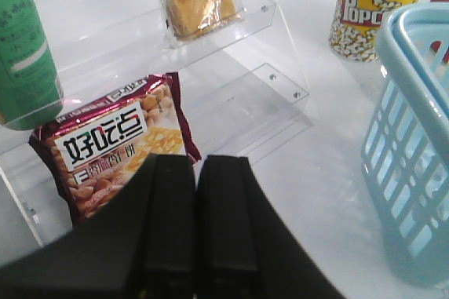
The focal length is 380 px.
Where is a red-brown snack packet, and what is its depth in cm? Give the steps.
Pixel: (93, 146)
Opposite edges: (54, 178), (180, 110)
Size in pixels = √((180 − 54)² + (178 − 110)²) = 143 px
Physical size ≈ 13.4 cm
Depth = focal length × physical size ÷ size in pixels = 380 × 13.4 ÷ 143 = 35.6 cm
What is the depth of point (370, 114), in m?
0.51
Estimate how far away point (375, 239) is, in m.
0.39
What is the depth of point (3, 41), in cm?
28.6
